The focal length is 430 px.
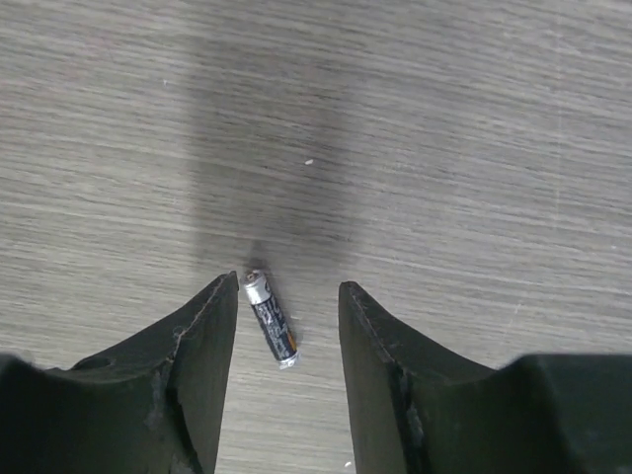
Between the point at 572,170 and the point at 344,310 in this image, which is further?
the point at 572,170

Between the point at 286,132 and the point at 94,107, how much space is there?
6.4 cm

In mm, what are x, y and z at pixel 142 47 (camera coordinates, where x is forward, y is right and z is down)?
(131, -55, -60)

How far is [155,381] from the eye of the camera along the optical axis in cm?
6.0

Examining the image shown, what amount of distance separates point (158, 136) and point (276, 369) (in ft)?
0.354

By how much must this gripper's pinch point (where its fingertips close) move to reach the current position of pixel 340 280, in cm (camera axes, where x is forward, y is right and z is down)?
(2.0, 2.0, 0.0)

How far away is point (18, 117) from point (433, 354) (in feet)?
0.485

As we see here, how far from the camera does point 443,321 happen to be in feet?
0.588

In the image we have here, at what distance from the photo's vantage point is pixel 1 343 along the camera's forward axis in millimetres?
173

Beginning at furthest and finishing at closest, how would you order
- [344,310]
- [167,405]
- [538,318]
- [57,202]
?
1. [538,318]
2. [57,202]
3. [344,310]
4. [167,405]

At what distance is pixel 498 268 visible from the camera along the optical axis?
0.558ft

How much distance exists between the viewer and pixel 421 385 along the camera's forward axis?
0.181ft

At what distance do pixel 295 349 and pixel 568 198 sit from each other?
11.8 centimetres

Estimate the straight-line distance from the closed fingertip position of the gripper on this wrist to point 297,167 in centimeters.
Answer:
4.2

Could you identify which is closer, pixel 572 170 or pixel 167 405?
pixel 167 405

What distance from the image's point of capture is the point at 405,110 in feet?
0.471

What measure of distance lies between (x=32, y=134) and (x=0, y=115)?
1.1cm

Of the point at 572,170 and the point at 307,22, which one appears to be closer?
the point at 307,22

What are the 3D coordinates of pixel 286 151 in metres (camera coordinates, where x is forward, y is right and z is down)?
(0.147, -0.010, -0.029)

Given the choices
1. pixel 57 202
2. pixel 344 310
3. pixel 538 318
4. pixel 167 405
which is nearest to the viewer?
pixel 167 405

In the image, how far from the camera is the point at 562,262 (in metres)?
0.171

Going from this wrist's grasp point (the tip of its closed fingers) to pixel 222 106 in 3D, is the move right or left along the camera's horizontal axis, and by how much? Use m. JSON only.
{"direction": "left", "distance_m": 0.020}

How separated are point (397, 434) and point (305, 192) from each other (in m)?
0.103

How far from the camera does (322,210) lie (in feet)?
0.514

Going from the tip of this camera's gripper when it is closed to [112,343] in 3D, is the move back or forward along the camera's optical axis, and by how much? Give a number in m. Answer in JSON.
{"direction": "forward", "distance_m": 0.027}

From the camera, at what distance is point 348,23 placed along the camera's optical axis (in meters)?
0.132

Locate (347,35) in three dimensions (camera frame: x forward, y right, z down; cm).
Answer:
(13.3, 1.0, -6.3)
